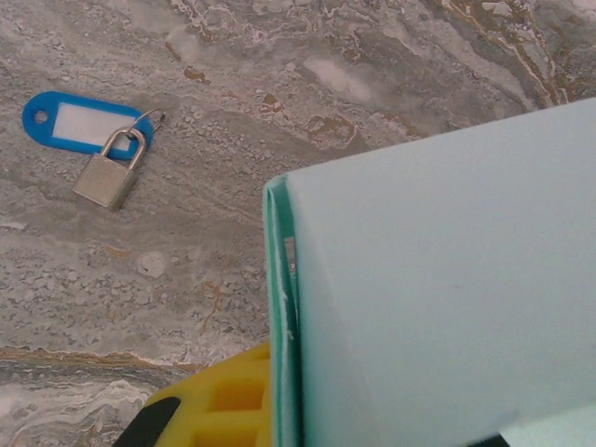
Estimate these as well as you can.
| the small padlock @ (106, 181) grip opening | 1.8 centimeters |
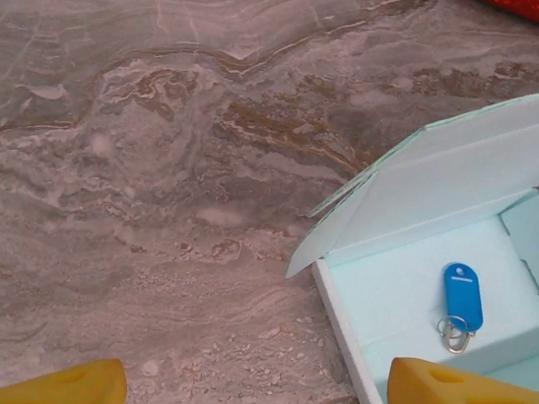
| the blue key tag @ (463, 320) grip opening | 2.3 centimeters |
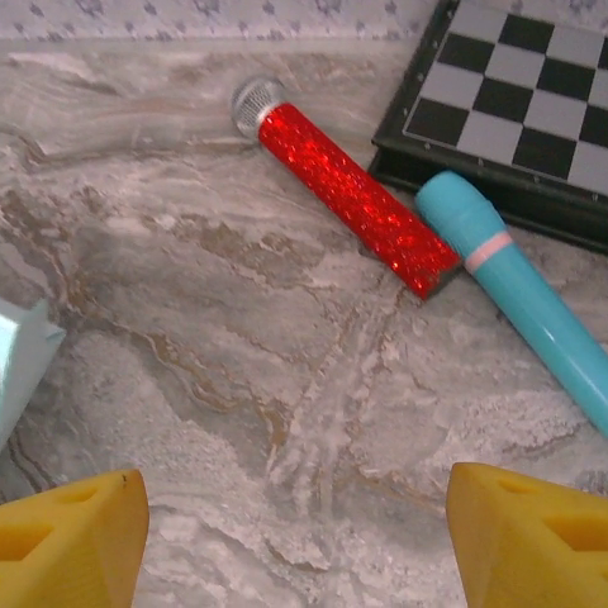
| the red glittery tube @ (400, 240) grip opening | 3.7 centimeters |
